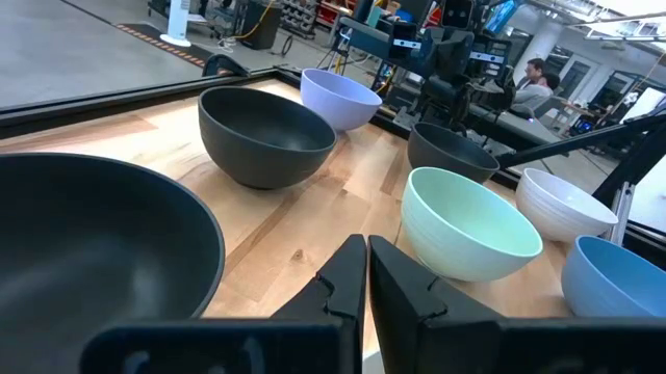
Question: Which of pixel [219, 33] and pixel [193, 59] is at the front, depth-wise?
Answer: Pixel [193, 59].

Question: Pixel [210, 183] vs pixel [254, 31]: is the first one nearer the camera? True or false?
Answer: True.

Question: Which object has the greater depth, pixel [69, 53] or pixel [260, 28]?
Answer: Pixel [260, 28].

